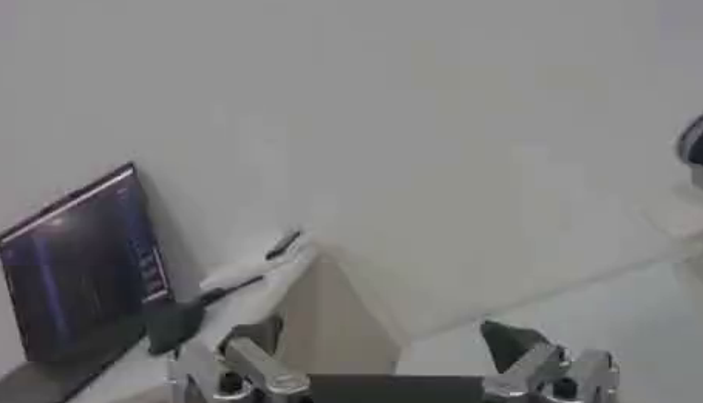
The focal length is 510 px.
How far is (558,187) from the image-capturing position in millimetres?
708

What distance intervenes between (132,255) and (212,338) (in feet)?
1.153

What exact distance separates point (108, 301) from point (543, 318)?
0.704 metres

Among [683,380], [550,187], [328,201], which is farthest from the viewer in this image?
[328,201]

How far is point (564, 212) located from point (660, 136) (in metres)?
0.155

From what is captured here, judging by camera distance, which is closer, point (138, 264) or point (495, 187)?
point (495, 187)

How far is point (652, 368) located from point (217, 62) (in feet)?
2.301

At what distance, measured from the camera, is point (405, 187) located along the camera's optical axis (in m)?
0.766

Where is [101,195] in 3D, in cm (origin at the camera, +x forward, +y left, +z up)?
(88.1, 42.9, 1.0)

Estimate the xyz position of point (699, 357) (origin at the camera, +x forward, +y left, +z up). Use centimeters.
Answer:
(49.9, -35.0, -15.7)

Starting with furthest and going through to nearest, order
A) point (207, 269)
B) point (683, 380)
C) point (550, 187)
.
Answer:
point (207, 269) → point (550, 187) → point (683, 380)

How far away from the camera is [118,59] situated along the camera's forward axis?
2.722 ft

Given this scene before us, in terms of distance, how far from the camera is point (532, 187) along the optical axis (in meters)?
0.717

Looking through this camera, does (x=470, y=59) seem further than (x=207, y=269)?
No

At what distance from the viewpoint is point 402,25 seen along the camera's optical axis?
704mm

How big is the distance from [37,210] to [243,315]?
57.2 cm

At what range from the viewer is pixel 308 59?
75.1 centimetres

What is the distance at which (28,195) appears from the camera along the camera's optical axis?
3.107 feet

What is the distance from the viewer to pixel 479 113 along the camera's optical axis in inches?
27.91

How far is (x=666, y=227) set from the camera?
0.354m

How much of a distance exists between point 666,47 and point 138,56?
0.759 m

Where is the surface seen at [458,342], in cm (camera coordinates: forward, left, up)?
(75.8, -16.0, -21.0)

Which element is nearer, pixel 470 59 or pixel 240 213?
pixel 470 59
